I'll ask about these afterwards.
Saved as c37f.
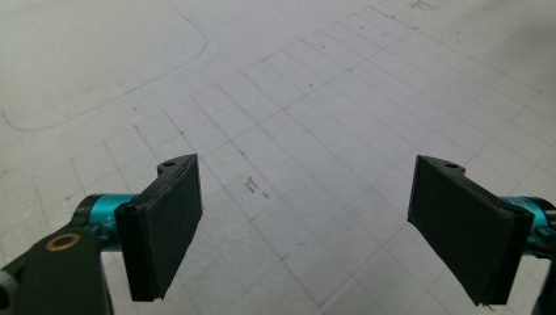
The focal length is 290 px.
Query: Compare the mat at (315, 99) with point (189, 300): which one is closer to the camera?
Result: point (189, 300)
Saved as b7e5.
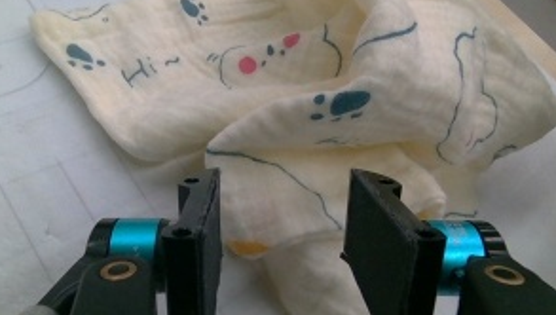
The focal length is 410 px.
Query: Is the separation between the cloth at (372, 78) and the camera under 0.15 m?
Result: yes
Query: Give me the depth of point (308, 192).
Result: about 0.118 m
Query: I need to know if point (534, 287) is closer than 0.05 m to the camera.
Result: no
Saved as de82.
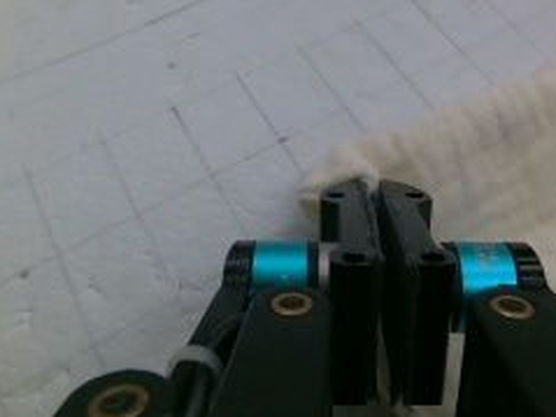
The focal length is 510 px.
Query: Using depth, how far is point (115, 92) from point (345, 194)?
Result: about 0.078 m
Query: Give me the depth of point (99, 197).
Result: about 0.127 m
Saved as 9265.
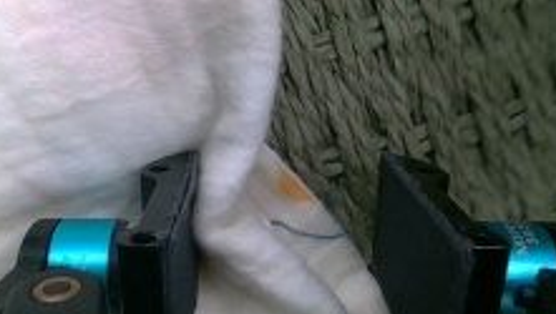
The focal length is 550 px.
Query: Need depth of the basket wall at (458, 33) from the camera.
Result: about 0.114 m
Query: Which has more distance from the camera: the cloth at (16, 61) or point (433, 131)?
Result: point (433, 131)
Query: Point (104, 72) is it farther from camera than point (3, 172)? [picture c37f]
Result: yes
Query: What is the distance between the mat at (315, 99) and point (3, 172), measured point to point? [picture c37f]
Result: about 0.185 m
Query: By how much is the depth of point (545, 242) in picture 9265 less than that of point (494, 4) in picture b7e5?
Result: 0.332 m
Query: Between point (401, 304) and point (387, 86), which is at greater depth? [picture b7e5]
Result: point (387, 86)
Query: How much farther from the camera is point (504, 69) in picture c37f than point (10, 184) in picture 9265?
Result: 0.119 m
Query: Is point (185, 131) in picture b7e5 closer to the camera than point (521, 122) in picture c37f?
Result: yes
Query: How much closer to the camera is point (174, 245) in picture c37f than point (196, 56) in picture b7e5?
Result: 0.113 m
